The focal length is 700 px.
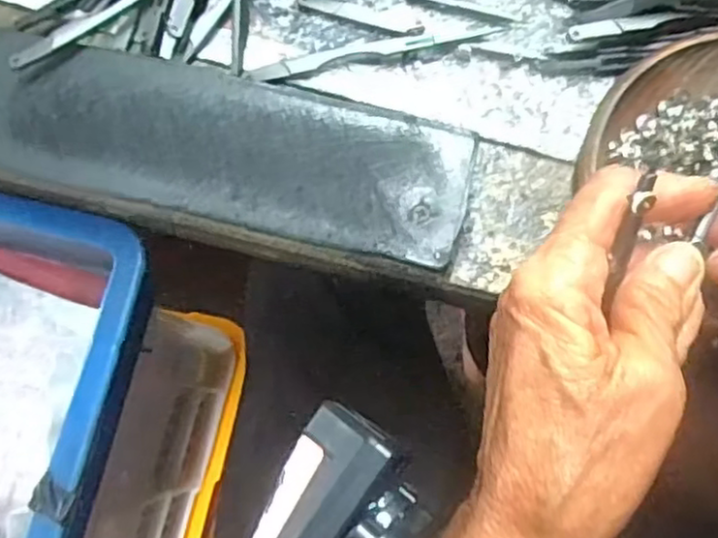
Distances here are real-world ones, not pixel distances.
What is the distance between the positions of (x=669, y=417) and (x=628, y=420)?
1.0cm

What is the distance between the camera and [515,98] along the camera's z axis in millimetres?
284

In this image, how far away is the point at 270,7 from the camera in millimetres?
297

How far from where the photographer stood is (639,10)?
0.267m

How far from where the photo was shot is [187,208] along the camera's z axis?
0.885 ft

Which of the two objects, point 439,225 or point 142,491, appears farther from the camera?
point 142,491

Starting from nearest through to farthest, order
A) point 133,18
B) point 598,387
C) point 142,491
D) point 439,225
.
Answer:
1. point 598,387
2. point 439,225
3. point 133,18
4. point 142,491

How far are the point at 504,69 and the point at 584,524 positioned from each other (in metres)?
0.183

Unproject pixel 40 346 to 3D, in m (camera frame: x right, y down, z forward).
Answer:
(-0.175, 0.043, 0.380)

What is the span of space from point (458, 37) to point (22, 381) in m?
0.290

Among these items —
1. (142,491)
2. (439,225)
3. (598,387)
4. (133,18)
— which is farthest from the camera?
(142,491)

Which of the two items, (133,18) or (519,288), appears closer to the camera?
(519,288)

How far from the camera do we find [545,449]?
0.606 feet

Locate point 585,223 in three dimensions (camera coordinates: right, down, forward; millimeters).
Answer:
(64, -13, 198)

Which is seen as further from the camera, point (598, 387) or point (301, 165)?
point (301, 165)

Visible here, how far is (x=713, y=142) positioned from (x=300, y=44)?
0.547ft

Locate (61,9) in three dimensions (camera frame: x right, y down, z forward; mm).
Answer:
(-128, -112, 294)

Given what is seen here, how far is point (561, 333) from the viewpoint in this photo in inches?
7.40

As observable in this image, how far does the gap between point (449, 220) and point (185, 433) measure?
0.374 meters

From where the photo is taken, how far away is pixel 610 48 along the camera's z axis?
10.91 inches

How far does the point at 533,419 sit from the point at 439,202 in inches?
4.05

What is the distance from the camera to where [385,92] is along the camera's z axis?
0.287 metres

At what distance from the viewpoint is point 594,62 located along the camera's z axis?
0.278m
